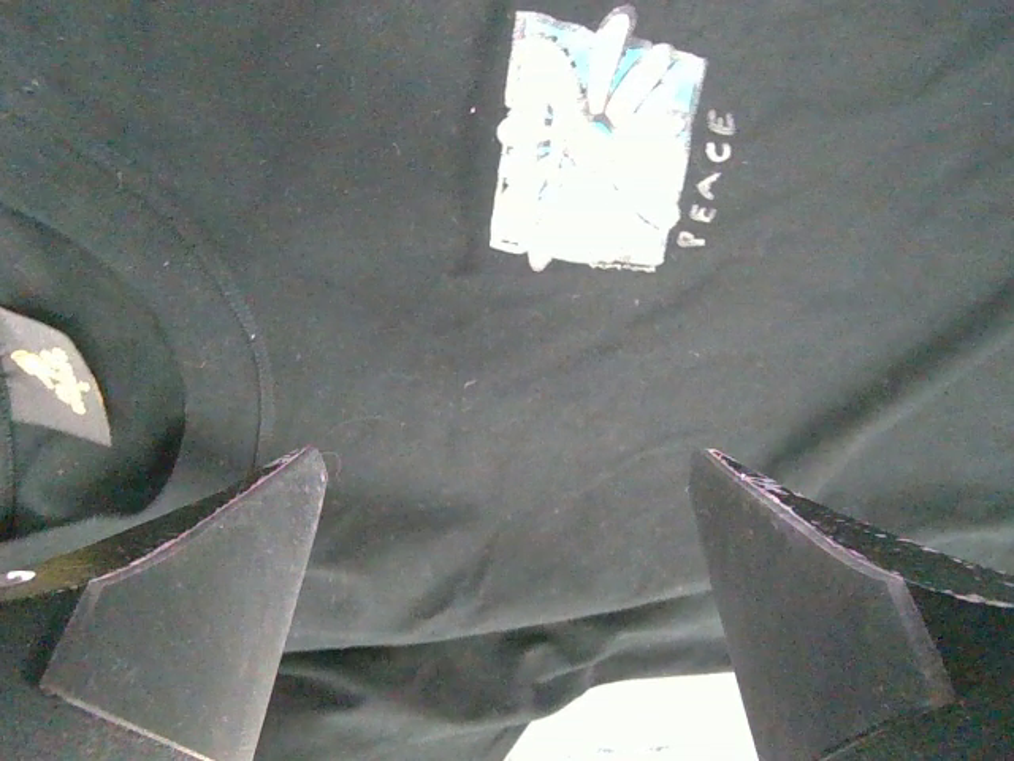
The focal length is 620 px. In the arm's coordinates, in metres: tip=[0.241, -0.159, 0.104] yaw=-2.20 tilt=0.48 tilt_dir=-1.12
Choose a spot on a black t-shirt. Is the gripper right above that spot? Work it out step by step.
Black t-shirt: at (276, 175)
Going straight down, the gripper lands at: (438, 323)
Offset right in the picture ≈ -0.051 m
Offset up in the picture ≈ 0.056 m
Picture right, in the arm's axes = (cos(yaw), sin(yaw)) = (cos(-2.20), sin(-2.20)) = (-0.589, -0.808)
Picture up, in the arm's axes = (-sin(yaw), cos(yaw)) = (0.808, -0.589)
Move = offset right * picture right + offset up * picture up = -0.051 * (-0.589, -0.808) + 0.056 * (0.808, -0.589) = (0.075, 0.008) m
Goal = tip + move = (0.241, -0.159) + (0.075, 0.008) = (0.316, -0.151) m
Length of the move = sqrt(0.075^2 + 0.008^2) = 0.075 m
Lined up (within 0.02 m)? 0.075 >= 0.02, so no
